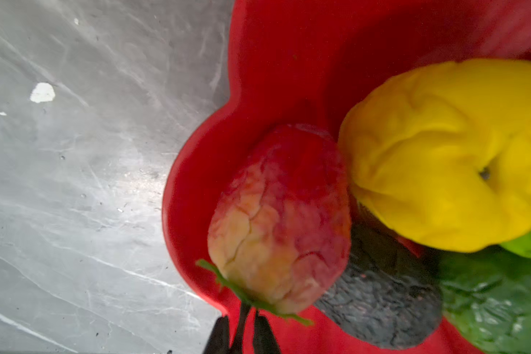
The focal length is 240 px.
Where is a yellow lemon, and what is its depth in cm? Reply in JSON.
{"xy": [459, 153], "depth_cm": 7.1}
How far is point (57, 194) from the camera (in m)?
0.146
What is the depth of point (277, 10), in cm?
7.6
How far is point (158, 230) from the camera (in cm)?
15.6
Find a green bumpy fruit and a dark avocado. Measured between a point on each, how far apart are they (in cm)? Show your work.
Green bumpy fruit: pixel (508, 310), depth ≈ 11.2 cm
Dark avocado: pixel (388, 299), depth ≈ 10.7 cm
Offset across the image ≈ 5.9 cm
Depth offset = 11.2 - 10.7 = 0.5 cm
Distance = sqrt(offset across the image^2 + depth offset^2) = sqrt(5.9^2 + 0.5^2) = 5.9 cm
